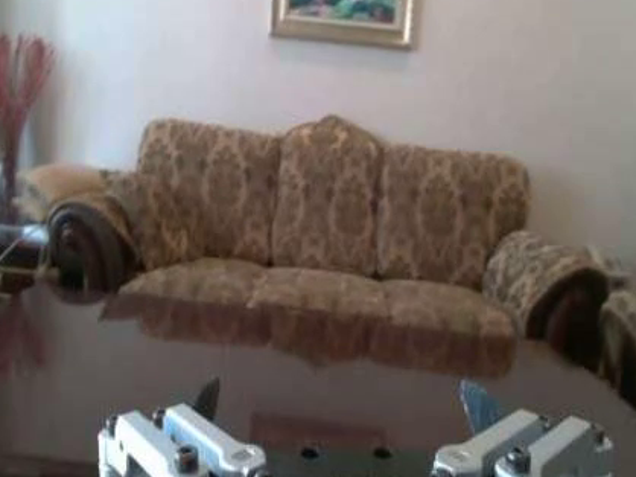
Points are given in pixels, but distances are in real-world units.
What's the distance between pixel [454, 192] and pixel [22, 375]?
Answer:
6.5 ft.
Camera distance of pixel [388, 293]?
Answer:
7.2 ft.
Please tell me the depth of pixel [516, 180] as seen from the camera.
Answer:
8.1 ft.
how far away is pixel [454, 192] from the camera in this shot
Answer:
8.0 ft.
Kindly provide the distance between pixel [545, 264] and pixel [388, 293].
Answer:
2.1 ft.
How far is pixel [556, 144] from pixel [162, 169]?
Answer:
7.0 ft.
